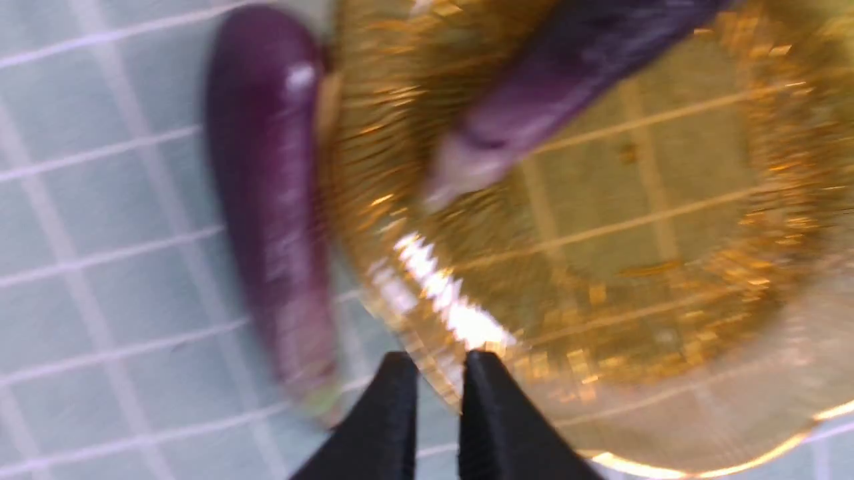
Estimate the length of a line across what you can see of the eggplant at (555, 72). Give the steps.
Actual span ≈ 3.1 cm
Edges: (530, 39), (584, 110)
Span in the image = √((584 − 530)² + (110 − 39)²) = 89 px
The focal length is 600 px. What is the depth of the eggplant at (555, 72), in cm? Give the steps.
Depth = focal length × actual span ÷ span in the image = 600 × 3.1 ÷ 89 = 20.9 cm
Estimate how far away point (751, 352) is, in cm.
26.5
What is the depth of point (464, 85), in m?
0.233
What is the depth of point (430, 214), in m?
0.240
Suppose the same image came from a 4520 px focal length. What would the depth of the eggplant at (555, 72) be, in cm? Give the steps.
Depth = focal length × actual span ÷ span in the image = 4520 × 3.1 ÷ 89 = 157.4 cm
